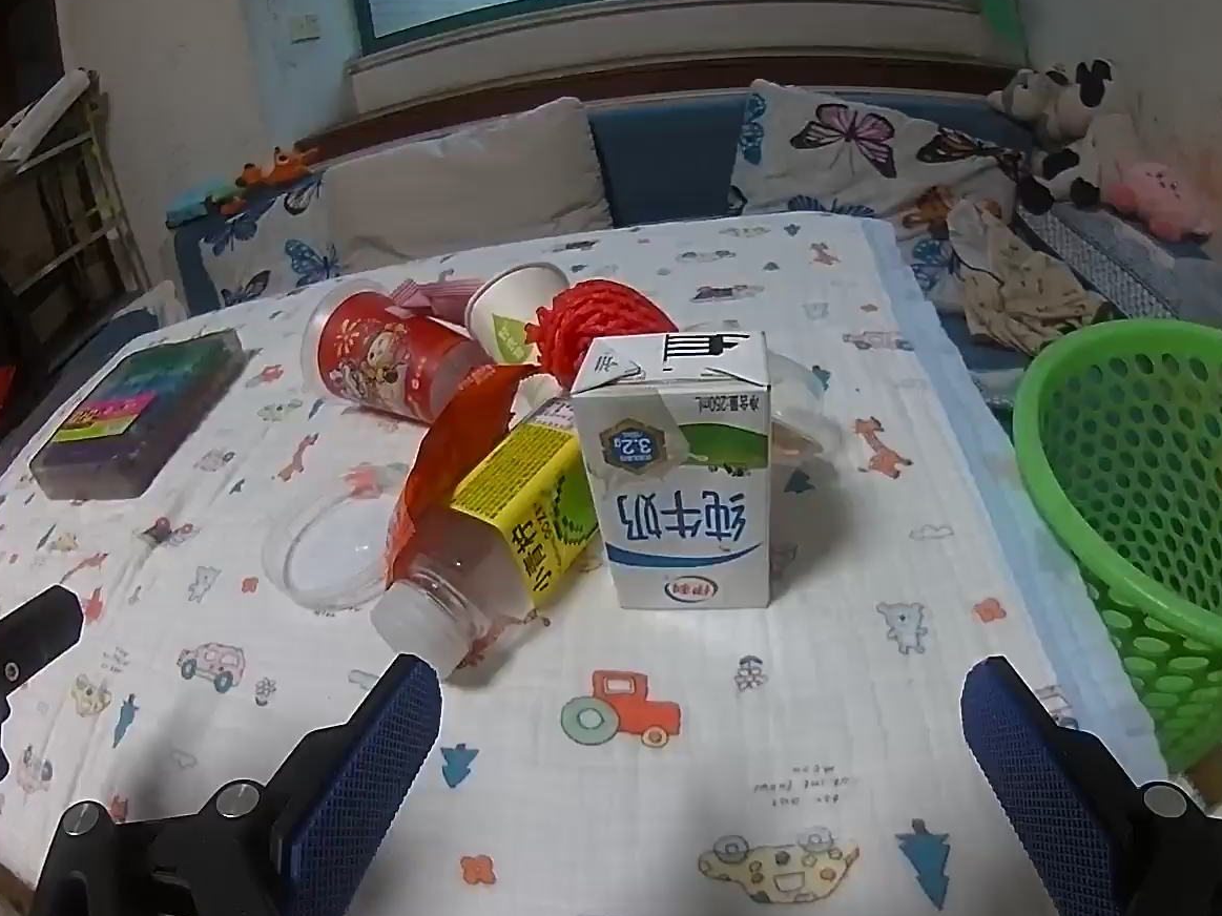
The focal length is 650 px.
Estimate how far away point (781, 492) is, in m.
0.32
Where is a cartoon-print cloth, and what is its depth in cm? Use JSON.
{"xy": [681, 851], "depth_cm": 18.9}
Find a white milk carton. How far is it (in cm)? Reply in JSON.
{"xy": [669, 411], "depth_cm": 20.5}
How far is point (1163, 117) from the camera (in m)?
0.90
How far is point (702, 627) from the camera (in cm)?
26.1
